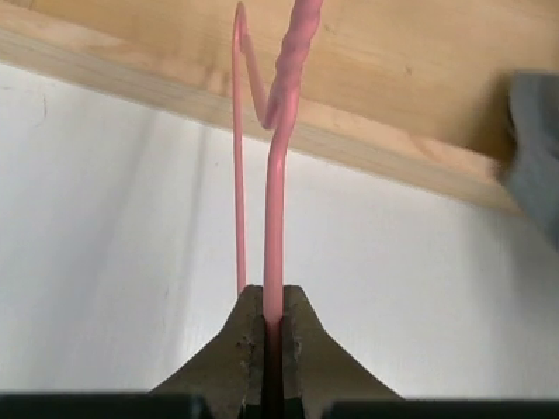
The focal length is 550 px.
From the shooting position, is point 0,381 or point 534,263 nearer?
point 0,381

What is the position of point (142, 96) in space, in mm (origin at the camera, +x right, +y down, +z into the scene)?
(-93, -77, 378)

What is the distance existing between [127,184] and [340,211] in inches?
6.02

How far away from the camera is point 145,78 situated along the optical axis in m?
0.352

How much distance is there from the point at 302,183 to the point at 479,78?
0.185m

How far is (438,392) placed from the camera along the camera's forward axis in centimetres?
39.5

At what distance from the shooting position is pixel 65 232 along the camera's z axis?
357 mm

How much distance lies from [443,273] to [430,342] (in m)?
0.053

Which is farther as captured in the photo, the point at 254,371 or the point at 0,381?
the point at 0,381

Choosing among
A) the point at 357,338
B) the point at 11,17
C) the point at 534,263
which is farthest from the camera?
the point at 534,263

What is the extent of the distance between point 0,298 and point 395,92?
12.57 inches

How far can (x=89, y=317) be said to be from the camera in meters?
0.349

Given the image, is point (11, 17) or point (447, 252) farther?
point (447, 252)

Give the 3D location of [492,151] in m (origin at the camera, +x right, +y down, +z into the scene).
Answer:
(0.173, -0.048, 0.450)

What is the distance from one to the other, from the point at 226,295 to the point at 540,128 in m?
0.258

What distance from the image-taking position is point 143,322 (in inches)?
14.04

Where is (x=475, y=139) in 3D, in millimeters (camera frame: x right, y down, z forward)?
(158, -56, 449)

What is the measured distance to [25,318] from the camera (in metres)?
0.340

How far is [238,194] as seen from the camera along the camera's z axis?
390mm

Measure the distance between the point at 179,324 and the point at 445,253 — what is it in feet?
0.680

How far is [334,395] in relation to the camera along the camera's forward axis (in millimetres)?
77

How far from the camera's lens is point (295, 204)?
1.313ft

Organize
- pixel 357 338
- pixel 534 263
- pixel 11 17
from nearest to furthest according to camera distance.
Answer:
pixel 11 17
pixel 357 338
pixel 534 263
